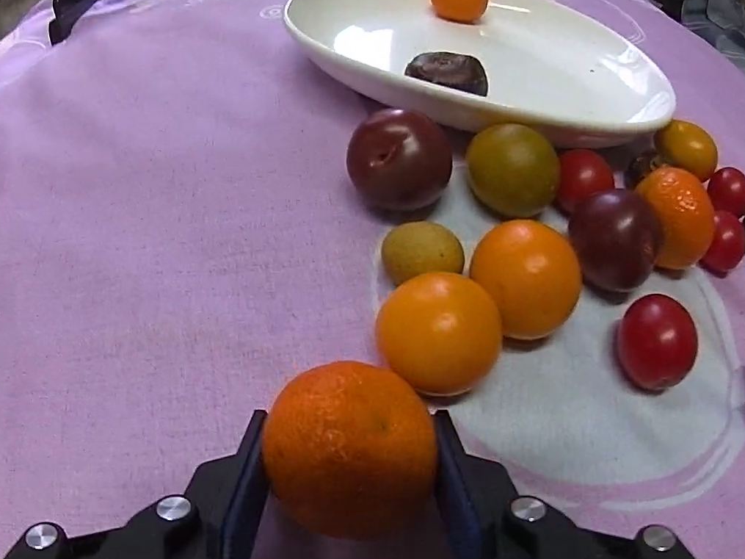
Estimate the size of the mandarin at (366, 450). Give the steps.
Actual span ≈ 4.0 cm
Edges: (262, 450), (437, 450)
Span in the image = 437 - 262 = 175 px
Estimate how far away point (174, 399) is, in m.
0.133
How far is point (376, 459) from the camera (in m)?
0.090
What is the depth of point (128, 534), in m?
0.068
